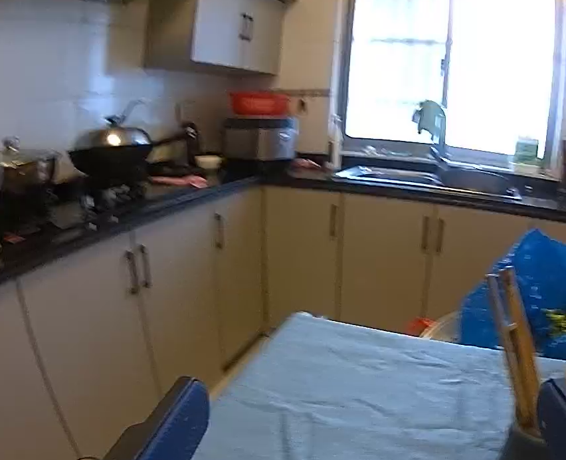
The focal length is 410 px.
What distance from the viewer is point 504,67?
1721 millimetres

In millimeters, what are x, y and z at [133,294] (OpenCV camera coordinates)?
(-440, 173, 1119)

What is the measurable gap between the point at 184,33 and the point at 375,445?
1.621 meters

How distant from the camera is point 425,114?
169.4 centimetres

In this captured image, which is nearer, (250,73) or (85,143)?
(85,143)

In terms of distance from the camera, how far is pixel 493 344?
69.8 cm

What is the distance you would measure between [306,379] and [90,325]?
724 mm

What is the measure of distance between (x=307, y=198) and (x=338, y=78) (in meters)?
0.806

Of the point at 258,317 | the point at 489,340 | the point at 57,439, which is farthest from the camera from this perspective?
the point at 258,317

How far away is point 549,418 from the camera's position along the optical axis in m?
0.086

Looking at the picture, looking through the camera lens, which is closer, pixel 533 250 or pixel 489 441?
pixel 489 441

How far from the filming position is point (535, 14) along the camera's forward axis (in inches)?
61.98

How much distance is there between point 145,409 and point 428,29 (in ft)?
6.999

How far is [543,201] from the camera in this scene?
53.99 inches

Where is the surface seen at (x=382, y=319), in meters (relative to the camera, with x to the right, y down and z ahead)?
(0.411, 0.372, 1.638)

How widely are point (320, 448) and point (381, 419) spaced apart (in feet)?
0.276

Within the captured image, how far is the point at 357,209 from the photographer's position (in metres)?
1.576

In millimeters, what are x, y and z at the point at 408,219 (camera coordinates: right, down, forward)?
(473, -44, 1493)

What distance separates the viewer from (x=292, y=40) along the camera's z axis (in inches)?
82.10

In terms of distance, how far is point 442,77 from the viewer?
6.157 feet

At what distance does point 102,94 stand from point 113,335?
0.977 metres

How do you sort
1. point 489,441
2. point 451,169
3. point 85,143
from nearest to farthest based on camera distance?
point 489,441 < point 85,143 < point 451,169
